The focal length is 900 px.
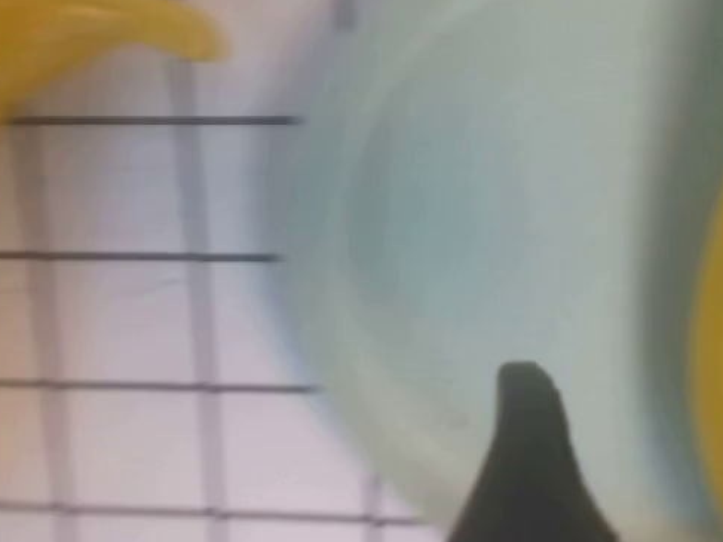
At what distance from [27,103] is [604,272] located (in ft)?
0.580

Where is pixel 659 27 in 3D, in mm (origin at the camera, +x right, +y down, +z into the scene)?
(81, -66, 242)

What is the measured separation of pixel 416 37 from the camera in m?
0.249

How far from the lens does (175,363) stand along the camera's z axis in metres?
0.280

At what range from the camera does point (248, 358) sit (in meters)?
0.276

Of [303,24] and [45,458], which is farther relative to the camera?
[45,458]

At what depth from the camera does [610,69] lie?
9.68 inches

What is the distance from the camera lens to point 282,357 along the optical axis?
27.4 cm

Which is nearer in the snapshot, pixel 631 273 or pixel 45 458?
pixel 631 273

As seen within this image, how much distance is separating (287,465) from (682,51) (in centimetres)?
16.7

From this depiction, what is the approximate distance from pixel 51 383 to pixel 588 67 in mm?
187

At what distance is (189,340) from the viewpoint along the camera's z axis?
0.912 ft

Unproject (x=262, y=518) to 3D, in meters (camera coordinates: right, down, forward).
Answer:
(-0.031, 0.077, 0.283)

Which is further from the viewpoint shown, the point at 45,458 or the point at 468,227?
the point at 45,458

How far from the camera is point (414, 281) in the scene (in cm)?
26.2

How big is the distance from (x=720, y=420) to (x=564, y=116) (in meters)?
0.091

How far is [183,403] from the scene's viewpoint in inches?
11.07

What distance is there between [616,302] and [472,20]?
8.9 cm

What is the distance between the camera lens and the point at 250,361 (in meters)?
0.276

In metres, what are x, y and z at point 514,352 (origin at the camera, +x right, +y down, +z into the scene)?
(0.045, 0.024, 0.261)

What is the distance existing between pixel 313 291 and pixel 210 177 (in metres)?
0.046
